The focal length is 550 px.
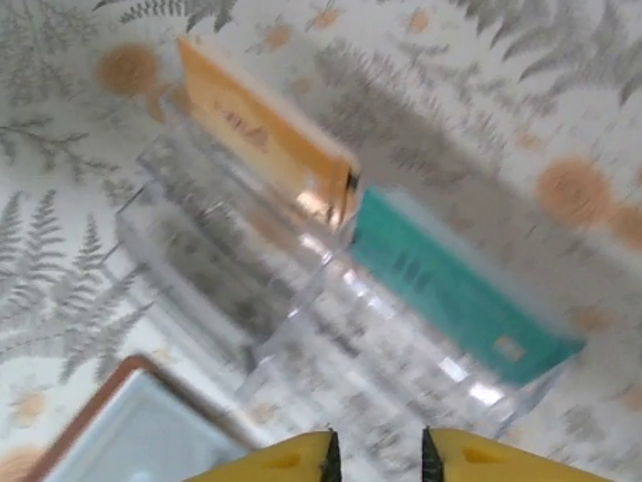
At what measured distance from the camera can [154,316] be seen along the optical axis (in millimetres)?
312

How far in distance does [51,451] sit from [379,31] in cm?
31.0

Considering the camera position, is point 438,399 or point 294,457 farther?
point 438,399

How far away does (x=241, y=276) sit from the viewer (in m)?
0.32

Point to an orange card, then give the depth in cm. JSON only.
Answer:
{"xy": [266, 126], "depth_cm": 22.1}

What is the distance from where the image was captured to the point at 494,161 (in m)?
0.33

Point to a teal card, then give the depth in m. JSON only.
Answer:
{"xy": [456, 281], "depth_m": 0.195}

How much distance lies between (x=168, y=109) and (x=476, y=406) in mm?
256

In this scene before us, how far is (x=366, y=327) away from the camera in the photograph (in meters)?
0.30

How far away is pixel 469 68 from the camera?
1.151ft

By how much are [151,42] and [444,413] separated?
0.30m

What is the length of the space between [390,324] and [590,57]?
0.22 m

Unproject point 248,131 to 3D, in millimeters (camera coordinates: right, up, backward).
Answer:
(-30, 46, -236)

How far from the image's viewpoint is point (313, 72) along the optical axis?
0.36 metres

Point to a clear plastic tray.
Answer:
[245, 288]

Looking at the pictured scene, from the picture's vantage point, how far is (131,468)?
27.6 centimetres

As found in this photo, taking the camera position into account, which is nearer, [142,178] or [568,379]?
[568,379]

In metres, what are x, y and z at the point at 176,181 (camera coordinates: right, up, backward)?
(-0.085, 0.036, -0.339)

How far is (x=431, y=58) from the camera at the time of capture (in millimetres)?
355

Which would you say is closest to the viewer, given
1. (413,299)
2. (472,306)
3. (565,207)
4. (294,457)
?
(294,457)
